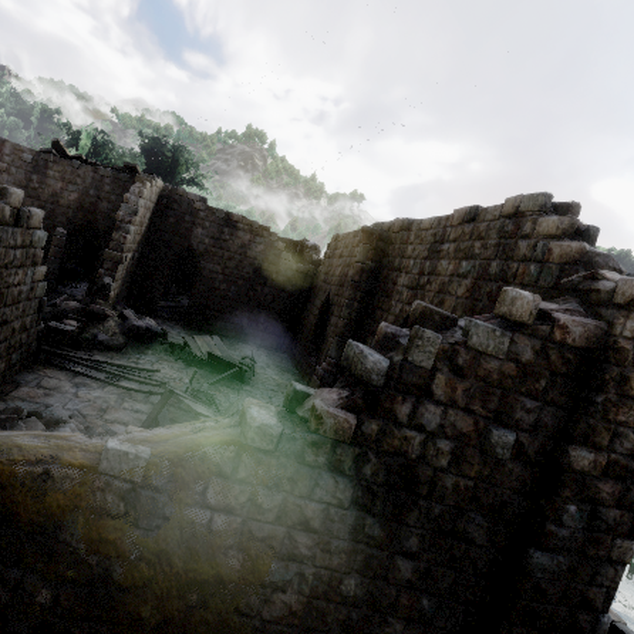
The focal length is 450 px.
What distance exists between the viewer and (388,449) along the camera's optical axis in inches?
236

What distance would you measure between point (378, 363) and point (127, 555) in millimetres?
3821

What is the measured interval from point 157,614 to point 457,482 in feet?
13.5

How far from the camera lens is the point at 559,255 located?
25.3ft

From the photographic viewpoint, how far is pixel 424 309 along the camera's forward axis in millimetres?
6326

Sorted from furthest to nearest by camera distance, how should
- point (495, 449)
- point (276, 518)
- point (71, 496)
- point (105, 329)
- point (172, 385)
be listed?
point (105, 329), point (172, 385), point (495, 449), point (276, 518), point (71, 496)

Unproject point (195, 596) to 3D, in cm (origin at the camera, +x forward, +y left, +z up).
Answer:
(568, 153, -346)

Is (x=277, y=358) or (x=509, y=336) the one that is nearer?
(x=509, y=336)

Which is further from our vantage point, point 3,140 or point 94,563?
point 3,140

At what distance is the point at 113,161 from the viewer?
118 ft

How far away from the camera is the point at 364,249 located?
1557 cm

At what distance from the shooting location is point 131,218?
18554 millimetres

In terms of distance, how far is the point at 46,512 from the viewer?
201 inches

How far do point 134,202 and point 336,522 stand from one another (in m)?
16.7

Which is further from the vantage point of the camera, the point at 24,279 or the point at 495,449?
the point at 24,279

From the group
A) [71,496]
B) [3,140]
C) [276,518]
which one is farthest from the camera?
[3,140]

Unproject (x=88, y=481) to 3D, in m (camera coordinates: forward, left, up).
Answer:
(5.22, 2.70, -1.93)

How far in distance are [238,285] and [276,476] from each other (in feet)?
64.6

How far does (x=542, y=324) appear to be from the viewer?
6.15m

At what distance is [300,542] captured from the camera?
19.4 feet

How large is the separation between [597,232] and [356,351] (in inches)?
197

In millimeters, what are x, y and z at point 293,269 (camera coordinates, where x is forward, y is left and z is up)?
(25142, 1382, 2671)

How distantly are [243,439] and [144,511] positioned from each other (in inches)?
57.7
